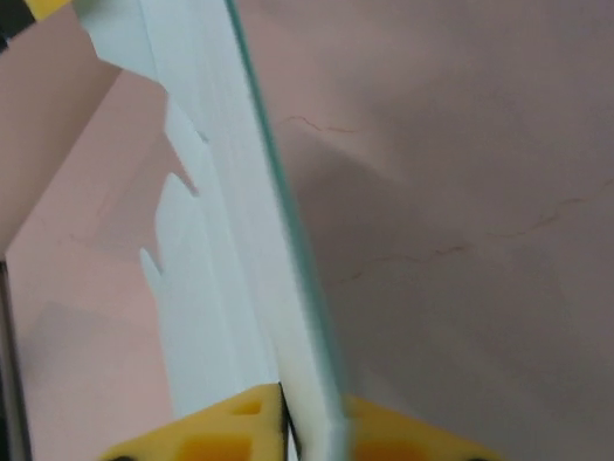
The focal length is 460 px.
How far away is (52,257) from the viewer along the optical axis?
0.584 metres

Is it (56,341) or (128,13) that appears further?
(56,341)

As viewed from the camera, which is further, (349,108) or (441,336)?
(349,108)

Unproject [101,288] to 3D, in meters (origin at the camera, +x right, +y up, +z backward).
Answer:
(-0.215, -0.061, -0.471)

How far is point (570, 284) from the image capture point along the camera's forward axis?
0.207 metres

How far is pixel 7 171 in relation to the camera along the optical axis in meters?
0.686

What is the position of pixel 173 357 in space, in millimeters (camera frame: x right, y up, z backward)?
(-102, -97, -347)

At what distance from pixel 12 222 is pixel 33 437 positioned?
1.328ft

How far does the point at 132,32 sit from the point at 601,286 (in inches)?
9.51

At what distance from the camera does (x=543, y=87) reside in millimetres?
250

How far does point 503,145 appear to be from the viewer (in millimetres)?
252

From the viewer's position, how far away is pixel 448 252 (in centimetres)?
24.8

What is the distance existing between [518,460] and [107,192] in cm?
50.4

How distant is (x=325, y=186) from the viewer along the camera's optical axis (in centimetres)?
32.3

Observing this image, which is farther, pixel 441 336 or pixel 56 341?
pixel 56 341

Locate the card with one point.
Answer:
(239, 197)

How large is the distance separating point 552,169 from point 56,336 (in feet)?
1.644

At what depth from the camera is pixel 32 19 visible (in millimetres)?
195
